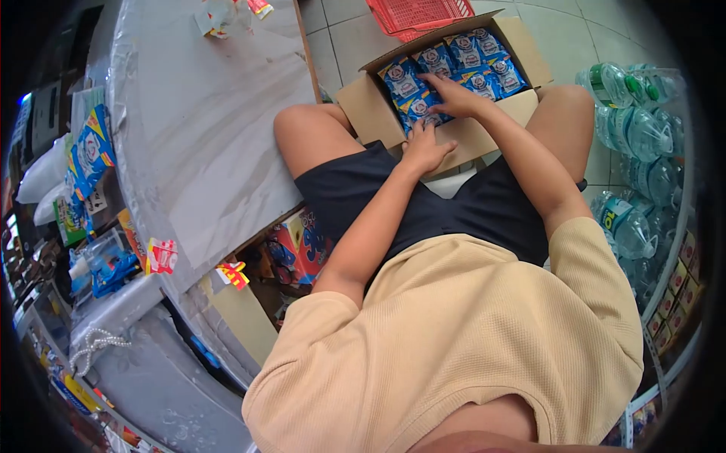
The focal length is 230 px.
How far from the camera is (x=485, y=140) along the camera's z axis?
0.44 meters

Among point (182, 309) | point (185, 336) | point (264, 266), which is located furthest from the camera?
point (264, 266)

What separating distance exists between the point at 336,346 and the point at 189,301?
9.09 inches

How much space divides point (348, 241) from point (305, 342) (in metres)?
0.20

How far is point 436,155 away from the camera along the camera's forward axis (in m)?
0.40

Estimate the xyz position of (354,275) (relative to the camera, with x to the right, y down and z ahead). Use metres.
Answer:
(-0.006, 0.080, 0.378)

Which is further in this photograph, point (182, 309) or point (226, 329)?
point (226, 329)

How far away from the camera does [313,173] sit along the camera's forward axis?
1.458ft

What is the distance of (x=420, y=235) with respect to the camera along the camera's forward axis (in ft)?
1.26

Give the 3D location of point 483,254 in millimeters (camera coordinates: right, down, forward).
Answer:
(184, 41, 307)

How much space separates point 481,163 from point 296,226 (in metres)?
0.47

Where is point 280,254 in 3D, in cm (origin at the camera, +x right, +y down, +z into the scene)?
(-18.6, 6.7, 53.7)

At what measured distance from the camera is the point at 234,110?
35.7 cm

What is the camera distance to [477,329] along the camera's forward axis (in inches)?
6.89

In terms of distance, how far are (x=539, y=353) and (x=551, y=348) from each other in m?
0.01

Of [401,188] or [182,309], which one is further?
[401,188]

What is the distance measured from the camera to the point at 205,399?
254 mm

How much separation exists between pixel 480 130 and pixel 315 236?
486 millimetres

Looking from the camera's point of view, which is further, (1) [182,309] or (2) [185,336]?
(2) [185,336]

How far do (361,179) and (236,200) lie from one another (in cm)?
23.9

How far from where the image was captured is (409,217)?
414mm

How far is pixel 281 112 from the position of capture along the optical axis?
1.446ft

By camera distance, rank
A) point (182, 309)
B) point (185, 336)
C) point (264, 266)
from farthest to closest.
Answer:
1. point (264, 266)
2. point (185, 336)
3. point (182, 309)
